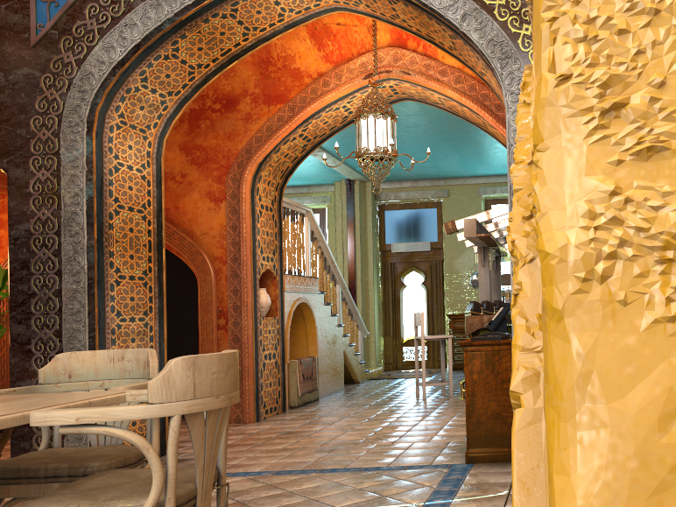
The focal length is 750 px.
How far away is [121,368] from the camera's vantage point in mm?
4500

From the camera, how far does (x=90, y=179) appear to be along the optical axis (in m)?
7.24

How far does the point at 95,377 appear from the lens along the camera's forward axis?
4525mm

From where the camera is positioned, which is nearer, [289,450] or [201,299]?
[289,450]

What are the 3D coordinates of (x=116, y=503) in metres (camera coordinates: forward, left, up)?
(2.94, 0.76, -0.90)

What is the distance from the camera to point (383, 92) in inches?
412

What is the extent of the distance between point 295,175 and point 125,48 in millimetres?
10007

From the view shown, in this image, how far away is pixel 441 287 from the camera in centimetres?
1741

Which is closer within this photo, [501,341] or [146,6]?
[501,341]

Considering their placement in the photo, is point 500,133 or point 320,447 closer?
point 320,447

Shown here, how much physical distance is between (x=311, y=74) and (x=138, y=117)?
2.95 metres

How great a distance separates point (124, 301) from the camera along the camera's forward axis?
7559 mm

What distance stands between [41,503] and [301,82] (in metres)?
7.88

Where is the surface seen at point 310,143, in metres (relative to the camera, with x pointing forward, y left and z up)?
(11.01, 0.37, 1.54)

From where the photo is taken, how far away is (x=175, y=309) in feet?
37.3

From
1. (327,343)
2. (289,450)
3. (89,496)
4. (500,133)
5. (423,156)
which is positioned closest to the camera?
(89,496)

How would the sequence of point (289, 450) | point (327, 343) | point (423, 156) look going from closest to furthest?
point (289, 450) → point (327, 343) → point (423, 156)

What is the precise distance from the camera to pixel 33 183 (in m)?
7.39

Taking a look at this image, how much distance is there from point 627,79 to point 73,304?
23.2 feet

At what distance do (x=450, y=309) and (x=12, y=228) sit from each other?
11203 mm

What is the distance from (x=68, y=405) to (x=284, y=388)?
7.96 m

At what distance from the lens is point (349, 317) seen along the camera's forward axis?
14.7 metres

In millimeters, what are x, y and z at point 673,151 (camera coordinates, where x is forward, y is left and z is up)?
(416, -195, 62)
